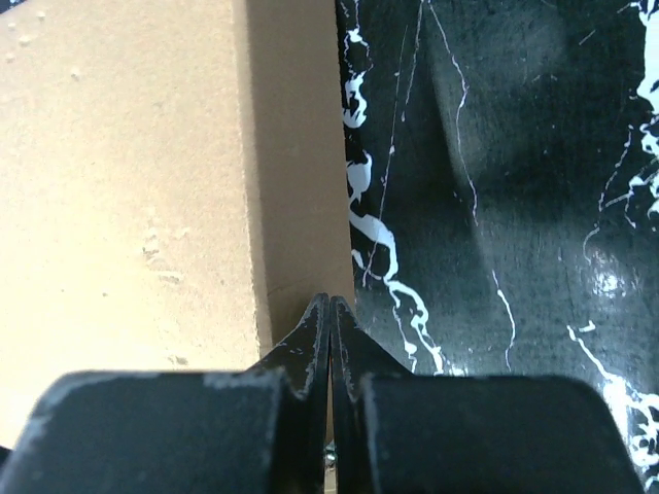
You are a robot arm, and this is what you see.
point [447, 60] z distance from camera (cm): 15
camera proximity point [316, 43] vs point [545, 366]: point [316, 43]
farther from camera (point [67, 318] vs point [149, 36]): point [67, 318]
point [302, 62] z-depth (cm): 14
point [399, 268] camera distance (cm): 20
